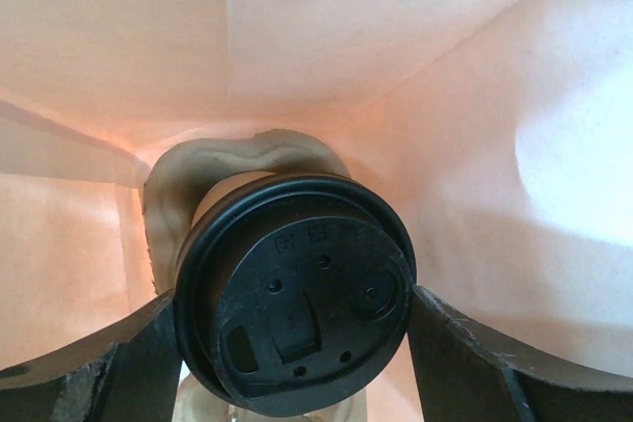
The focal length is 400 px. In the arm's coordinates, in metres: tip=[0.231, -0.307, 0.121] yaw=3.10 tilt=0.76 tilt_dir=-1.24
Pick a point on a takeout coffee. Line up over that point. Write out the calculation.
Takeout coffee: pixel (295, 296)
Spot straight below the gripper: (300, 294)
Offset right in the image ≈ 0.008 m
Offset up in the image ≈ 0.008 m
Image right, in the arm's axes = (cos(yaw), sin(yaw)) = (cos(3.10), sin(3.10)) = (-0.999, 0.042)
Image up, in the arm's axes = (-sin(yaw), cos(yaw)) = (-0.042, -0.999)
Move = offset right × image right + offset up × image up = 0.008 × (-0.999, 0.042) + 0.008 × (-0.042, -0.999) = (-0.008, -0.008) m
New position = tip + move = (0.231, -0.307) + (-0.008, -0.008) = (0.223, -0.315) m
Length of the move = √((-0.008)² + (-0.008)²) = 0.011 m
Lined up before the move (within 0.02 m)? 0.011 < 0.02, so yes
